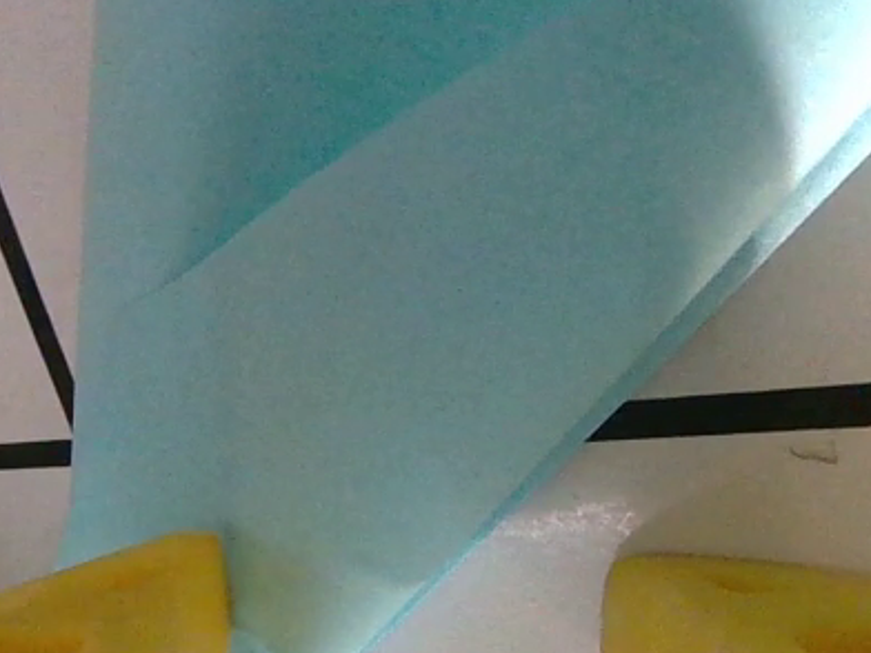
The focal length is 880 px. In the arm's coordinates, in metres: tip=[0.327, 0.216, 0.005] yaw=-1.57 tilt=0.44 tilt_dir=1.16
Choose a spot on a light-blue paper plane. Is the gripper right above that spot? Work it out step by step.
Light-blue paper plane: at (505, 18)
Spot straight below the gripper: (431, 575)
Gap right in the image ≈ 0.008 m
Gap up in the image ≈ 0.058 m
Image right, in the arm's axes = (cos(yaw), sin(yaw)) = (cos(-1.57), sin(-1.57)) = (0.001, -1.000)
Image up, in the arm's axes = (-sin(yaw), cos(yaw)) = (1.000, 0.001)
Move = gap right × image right + gap up × image up = 0.008 × (0.001, -1.000) + 0.058 × (1.000, 0.001) = (0.058, -0.008) m
Target = tip + move = (0.327, 0.216) + (0.058, -0.008) = (0.385, 0.208) m
Distance to move = √(0.058² + (-0.008)²) = 0.059 m
Lined up (within 0.02 m)? 0.059 ≥ 0.02, so no
